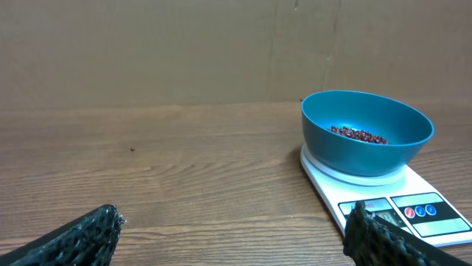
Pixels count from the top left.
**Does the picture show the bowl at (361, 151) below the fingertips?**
No.

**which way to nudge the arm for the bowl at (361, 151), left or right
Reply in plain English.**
The bowl at (361, 151) lies to the gripper's right.

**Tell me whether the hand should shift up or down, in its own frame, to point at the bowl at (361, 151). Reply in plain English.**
To aim directly at the bowl at (361, 151), the end effector must shift, in its own frame, down.

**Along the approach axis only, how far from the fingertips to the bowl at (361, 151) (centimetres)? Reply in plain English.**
For the fingertips to be even with the bowl at (361, 151), the arm must advance 16.8 centimetres.

